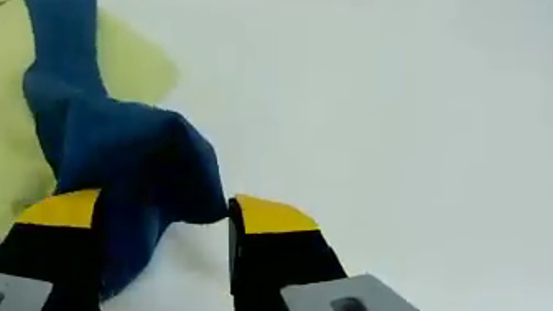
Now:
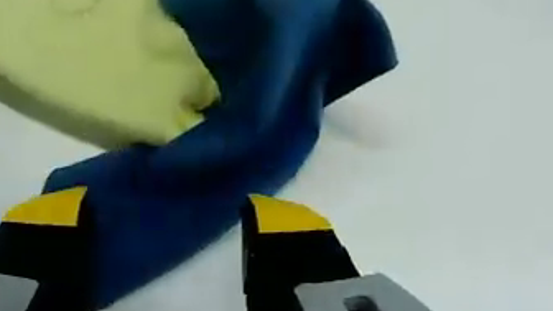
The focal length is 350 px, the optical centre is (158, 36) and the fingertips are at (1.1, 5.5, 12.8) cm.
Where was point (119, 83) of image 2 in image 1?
out of view
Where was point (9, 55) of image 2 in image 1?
out of view
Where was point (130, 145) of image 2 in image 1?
out of view
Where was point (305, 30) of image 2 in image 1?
[123, 155]
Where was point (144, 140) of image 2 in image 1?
out of view
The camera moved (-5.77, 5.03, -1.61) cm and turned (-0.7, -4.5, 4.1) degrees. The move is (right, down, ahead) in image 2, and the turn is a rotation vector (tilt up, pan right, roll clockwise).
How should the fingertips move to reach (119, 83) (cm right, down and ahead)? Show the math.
Match in image 1: out of view, so can't triangulate
Depth ~ 17.9 cm
Right of the camera = (x - centre x) * depth / focal length = (119 - 158) * 17.9 / 350 = -2.0 cm
Down from the camera = (y - centre y) * depth / focal length = (83 - 36) * 17.9 / 350 = 2.4 cm
From the fingertips = (right, down, depth) - fingertips = (-2.0, 2.4, 17.9) - (1.1, 5.5, 12.8) = (-3.1, -3.1, 5.1) cm
Would the fingertips close on that exact spot? no
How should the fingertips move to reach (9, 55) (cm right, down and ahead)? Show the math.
Match in image 1: out of view, so can't triangulate
Depth ~ 20.0 cm
Right of the camera ~ -9.2 cm
Down from the camera ~ 1.1 cm
From the fingertips = (right, down, depth) - fingertips = (-9.2, 1.1, 20.0) - (1.1, 5.5, 12.8) = (-10.3, -4.4, 7.2) cm
Would the fingertips close on that exact spot? no
